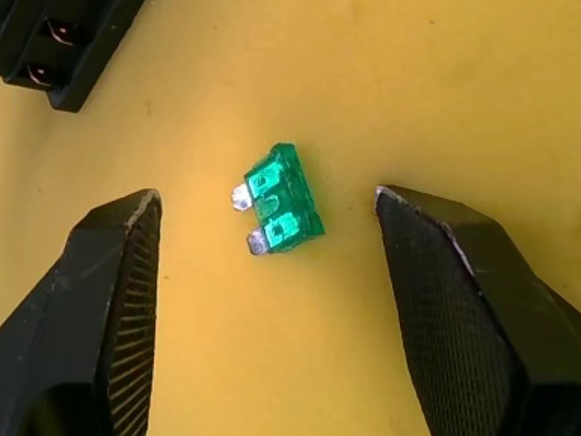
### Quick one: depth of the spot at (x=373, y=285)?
Depth: 10.3 centimeters.

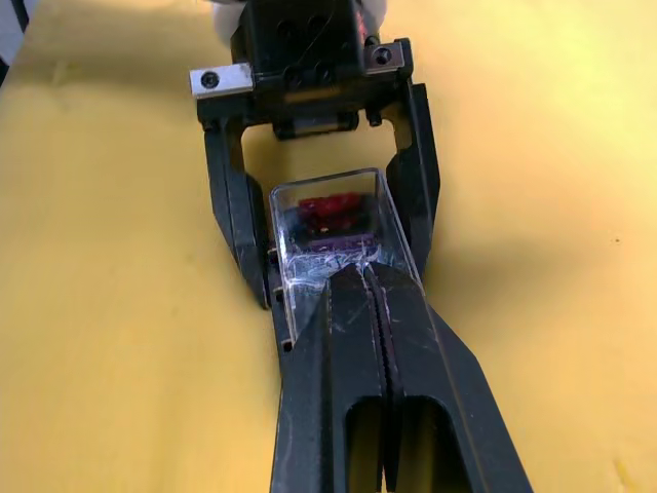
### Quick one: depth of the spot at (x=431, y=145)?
Depth: 14.3 centimeters.

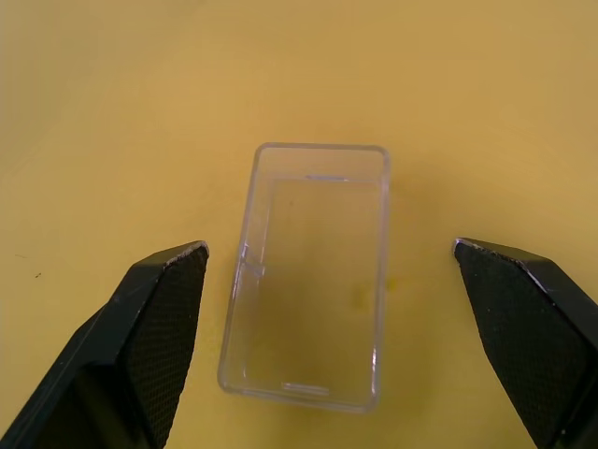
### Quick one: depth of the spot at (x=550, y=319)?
Depth: 6.4 centimeters.

